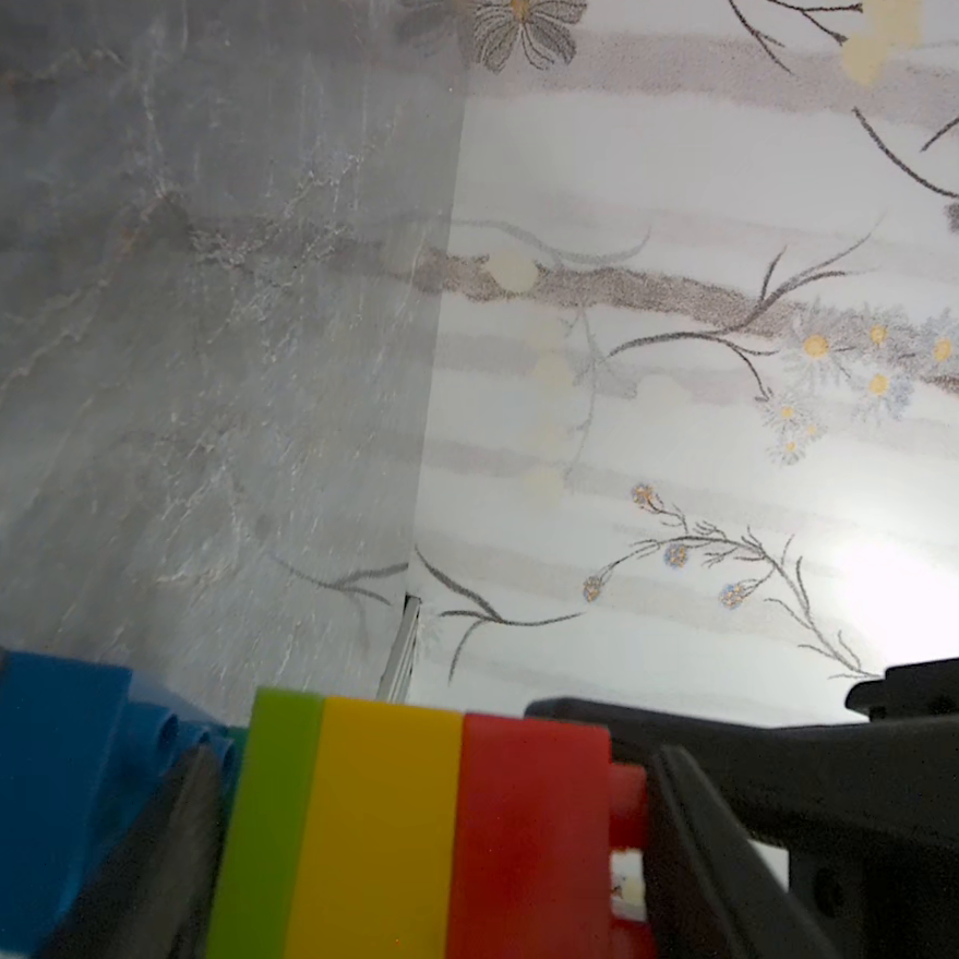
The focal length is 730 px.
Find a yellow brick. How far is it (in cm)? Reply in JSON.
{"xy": [380, 826], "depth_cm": 8.9}
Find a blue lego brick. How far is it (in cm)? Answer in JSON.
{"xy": [82, 734], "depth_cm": 10.0}
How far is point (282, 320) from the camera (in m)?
0.208
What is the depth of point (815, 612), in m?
0.700
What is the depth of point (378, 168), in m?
0.300
